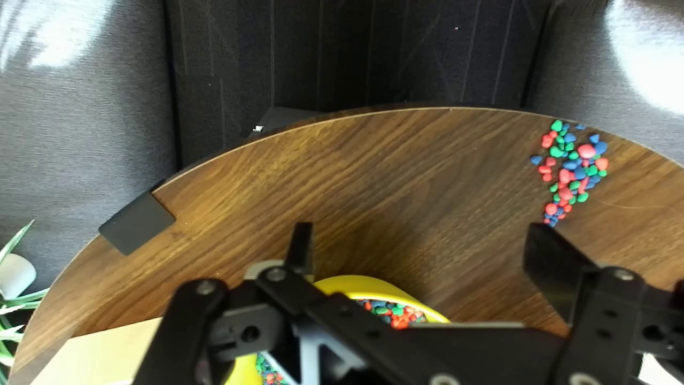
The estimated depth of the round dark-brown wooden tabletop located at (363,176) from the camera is 28 cm.
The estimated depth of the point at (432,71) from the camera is 106 cm.
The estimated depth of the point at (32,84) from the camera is 84 cm.
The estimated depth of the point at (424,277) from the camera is 31 cm.
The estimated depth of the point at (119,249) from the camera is 29 cm.
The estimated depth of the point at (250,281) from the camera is 12 cm.
